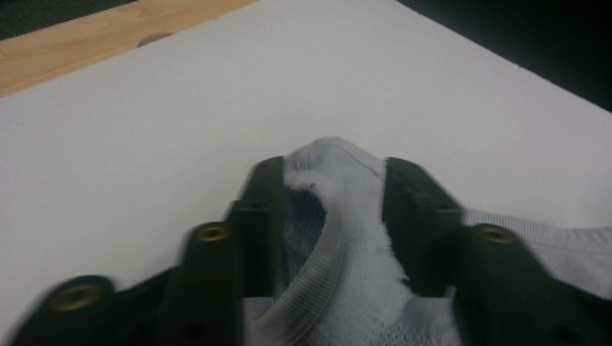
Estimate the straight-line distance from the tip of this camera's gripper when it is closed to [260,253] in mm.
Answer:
45

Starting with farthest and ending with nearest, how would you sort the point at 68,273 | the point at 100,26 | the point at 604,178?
the point at 100,26 > the point at 604,178 > the point at 68,273

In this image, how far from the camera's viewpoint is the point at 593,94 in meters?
0.342

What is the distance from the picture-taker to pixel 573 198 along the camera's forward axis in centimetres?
23.6

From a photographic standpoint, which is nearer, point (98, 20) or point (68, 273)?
point (68, 273)

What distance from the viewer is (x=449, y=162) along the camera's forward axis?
0.237m

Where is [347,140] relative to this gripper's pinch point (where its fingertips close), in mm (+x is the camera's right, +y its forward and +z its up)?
(21, 122, 27)

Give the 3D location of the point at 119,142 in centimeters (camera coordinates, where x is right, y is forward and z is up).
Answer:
(-12.0, 20.1, 2.1)

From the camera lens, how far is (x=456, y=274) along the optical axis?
7.3cm

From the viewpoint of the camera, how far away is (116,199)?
0.178 metres

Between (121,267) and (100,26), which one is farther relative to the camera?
(100,26)

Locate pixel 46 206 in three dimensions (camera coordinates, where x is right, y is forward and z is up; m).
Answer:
(-0.141, 0.169, -0.018)

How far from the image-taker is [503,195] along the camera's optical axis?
22.7 centimetres

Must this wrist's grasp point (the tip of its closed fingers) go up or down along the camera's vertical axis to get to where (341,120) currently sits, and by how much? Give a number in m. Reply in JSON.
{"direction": "up", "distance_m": 0.044}

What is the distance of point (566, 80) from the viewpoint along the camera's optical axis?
351mm

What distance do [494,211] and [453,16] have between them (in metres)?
0.288

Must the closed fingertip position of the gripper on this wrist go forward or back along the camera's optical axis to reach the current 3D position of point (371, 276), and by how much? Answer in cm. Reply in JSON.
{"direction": "forward", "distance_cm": 5.9}

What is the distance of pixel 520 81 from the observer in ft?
1.043

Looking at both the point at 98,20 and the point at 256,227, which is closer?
the point at 256,227

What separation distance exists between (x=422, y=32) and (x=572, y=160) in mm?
192

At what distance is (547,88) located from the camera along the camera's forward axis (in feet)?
1.041

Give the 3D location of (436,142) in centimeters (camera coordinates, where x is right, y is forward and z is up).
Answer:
(10.3, 24.8, 2.5)

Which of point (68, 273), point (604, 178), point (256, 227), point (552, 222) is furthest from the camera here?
point (604, 178)

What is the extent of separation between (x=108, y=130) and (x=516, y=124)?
0.324 m

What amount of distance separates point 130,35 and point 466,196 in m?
0.326

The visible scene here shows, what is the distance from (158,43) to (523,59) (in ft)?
1.275

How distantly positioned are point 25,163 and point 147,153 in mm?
66
